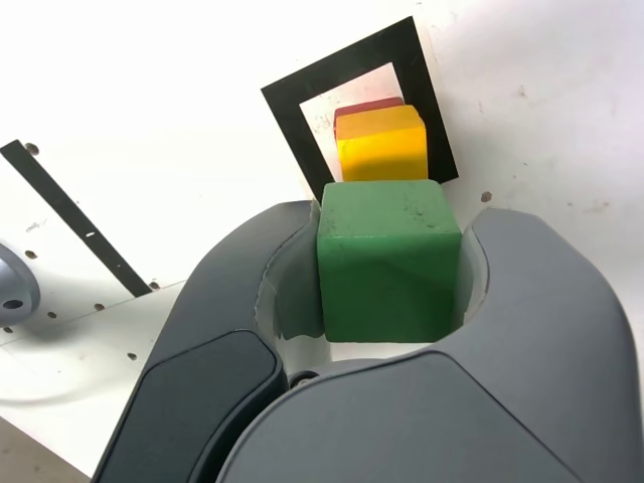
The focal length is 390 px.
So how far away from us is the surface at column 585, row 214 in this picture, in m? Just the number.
0.281

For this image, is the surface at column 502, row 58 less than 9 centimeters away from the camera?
no

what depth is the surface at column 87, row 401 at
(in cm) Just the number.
44.1

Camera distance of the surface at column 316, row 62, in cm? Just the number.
23.5

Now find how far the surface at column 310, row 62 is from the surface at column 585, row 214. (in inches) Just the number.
8.7

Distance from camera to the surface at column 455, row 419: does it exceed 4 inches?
no

